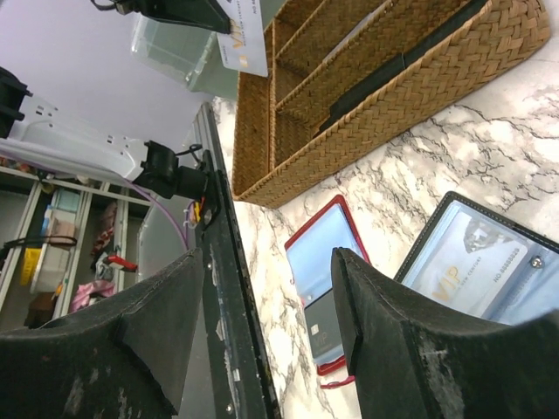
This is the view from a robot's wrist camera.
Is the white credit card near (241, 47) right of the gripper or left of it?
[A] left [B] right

[A]

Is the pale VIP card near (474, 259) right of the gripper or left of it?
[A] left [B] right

[B]

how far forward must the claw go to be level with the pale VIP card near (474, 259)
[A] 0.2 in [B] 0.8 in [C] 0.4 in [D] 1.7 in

[D]

